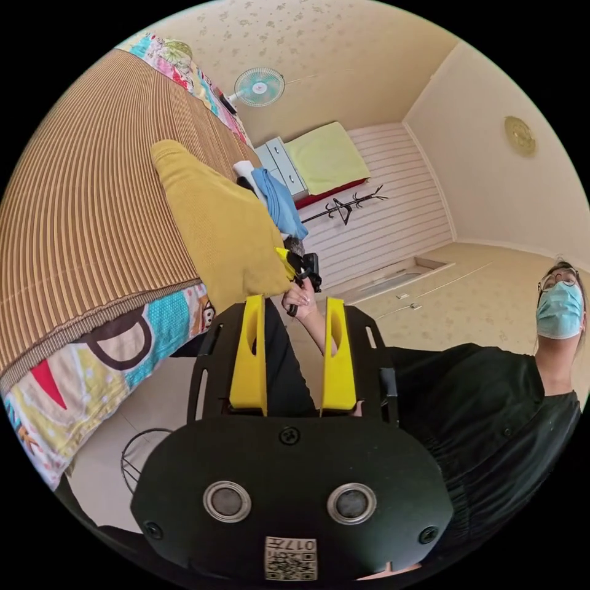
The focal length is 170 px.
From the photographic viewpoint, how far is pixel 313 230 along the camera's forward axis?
2856mm

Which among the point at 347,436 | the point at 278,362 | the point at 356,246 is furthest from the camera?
the point at 356,246

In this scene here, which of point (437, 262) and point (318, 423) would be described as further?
point (437, 262)

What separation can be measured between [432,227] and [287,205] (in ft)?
10.84

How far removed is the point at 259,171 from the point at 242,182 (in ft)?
0.30

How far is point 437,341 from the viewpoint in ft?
2.89

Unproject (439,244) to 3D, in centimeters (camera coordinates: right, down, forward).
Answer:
(279.2, -112.0, 262.0)

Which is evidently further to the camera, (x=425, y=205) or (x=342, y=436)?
(x=425, y=205)

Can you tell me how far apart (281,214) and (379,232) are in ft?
8.63

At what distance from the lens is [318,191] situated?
7.733 ft

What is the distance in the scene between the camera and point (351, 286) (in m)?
3.09

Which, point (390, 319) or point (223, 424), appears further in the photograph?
point (390, 319)

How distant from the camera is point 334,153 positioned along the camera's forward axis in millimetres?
2101

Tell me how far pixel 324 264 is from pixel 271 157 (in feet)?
6.66

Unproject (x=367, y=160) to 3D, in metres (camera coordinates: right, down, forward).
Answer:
(1.212, -2.474, 2.304)

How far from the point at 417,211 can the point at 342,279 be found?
1.98 metres

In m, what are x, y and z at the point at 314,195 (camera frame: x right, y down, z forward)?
(0.257, -1.663, 2.412)

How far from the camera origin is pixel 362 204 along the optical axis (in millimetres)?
2586

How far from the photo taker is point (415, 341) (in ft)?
3.28

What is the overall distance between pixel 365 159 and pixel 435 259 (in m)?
2.08

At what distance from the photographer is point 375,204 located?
2.55 metres

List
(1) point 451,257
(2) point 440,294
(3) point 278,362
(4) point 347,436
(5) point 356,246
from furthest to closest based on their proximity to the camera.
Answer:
(5) point 356,246 > (1) point 451,257 > (2) point 440,294 > (3) point 278,362 > (4) point 347,436

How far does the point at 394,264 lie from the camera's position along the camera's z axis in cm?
282.2
